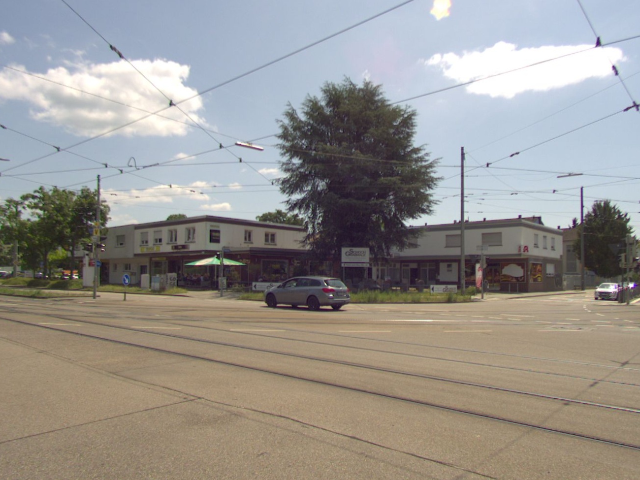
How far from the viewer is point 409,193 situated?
43596 mm

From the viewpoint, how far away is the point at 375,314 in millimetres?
17051

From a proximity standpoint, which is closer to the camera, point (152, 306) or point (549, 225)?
point (152, 306)

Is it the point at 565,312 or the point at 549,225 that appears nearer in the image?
the point at 565,312

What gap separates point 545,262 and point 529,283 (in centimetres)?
563

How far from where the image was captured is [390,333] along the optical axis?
1170cm

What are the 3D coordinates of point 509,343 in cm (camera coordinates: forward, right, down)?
(1016, 392, 208)

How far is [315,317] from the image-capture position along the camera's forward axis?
51.0 ft

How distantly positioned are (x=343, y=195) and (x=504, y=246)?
2036 cm

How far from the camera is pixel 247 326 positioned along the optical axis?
12.6 meters

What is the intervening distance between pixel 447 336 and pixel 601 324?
620 centimetres

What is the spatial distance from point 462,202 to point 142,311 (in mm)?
28560

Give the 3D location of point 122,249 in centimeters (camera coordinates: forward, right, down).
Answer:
(5754, -2321, 111)

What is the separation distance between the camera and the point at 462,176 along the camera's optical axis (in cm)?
3928

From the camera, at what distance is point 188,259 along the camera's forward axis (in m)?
44.5

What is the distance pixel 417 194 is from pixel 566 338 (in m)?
30.3

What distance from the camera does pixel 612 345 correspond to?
9.79 m

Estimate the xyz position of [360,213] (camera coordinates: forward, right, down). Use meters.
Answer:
(41.12, 3.32, -2.12)

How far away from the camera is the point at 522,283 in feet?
165

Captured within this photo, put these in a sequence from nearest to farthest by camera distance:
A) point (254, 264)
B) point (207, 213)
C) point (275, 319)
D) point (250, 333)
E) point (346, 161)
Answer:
1. point (250, 333)
2. point (275, 319)
3. point (346, 161)
4. point (254, 264)
5. point (207, 213)

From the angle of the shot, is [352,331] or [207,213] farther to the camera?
[207,213]

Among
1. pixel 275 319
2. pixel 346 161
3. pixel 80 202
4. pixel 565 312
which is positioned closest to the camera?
pixel 275 319

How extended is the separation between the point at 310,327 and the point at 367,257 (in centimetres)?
2976
